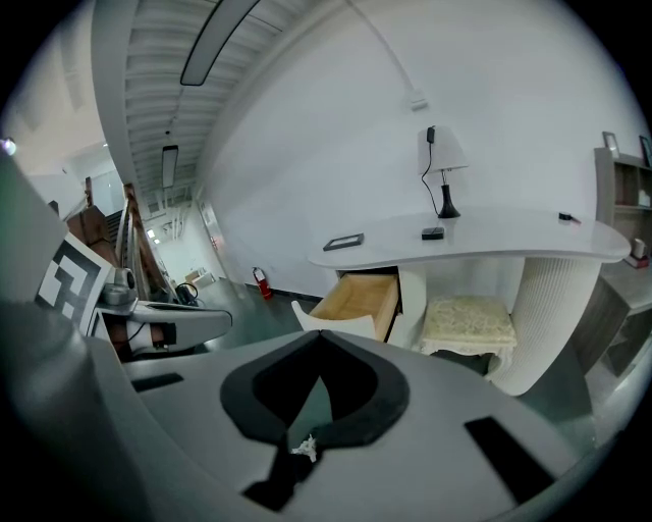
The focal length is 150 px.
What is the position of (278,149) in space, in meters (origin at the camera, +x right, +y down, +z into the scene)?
(-0.380, -0.897, 1.106)

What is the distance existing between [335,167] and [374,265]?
804 millimetres

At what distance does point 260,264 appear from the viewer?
2.053m

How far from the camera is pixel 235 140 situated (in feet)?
4.451

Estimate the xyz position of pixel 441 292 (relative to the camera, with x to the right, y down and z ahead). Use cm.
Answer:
(75.3, 22.8, 83.3)

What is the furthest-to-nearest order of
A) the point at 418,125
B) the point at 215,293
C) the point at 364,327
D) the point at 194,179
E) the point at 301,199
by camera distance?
1. the point at 215,293
2. the point at 194,179
3. the point at 301,199
4. the point at 418,125
5. the point at 364,327

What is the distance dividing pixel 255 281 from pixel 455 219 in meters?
2.637

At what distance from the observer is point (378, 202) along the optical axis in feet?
2.844

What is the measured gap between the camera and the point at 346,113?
0.723 metres

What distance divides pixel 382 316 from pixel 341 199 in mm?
820

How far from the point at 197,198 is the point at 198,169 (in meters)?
0.808

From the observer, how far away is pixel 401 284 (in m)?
0.487

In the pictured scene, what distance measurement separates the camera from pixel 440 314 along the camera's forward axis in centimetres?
51.0

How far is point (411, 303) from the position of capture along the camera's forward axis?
528 millimetres

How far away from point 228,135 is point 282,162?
1099mm

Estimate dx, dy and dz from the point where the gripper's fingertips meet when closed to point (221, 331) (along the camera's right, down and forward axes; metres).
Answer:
(-0.097, 0.024, 0.024)

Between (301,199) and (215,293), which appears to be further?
(215,293)

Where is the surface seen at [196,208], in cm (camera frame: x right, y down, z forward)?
(-323.6, -121.8, 313.5)

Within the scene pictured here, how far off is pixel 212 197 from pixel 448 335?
3297 mm

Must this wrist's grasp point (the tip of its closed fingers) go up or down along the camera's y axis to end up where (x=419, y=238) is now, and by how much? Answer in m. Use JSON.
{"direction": "up", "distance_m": 0.113}

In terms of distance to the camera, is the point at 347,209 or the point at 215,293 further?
the point at 215,293

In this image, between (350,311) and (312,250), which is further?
(312,250)

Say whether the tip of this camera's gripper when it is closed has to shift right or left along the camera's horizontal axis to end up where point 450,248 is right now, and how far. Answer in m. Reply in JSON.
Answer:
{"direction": "right", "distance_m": 0.324}

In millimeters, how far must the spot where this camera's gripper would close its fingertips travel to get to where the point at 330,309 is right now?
465

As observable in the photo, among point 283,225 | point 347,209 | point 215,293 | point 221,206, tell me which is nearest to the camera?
point 347,209

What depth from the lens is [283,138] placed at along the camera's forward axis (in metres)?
1.033

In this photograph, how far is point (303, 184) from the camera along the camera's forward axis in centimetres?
112.0
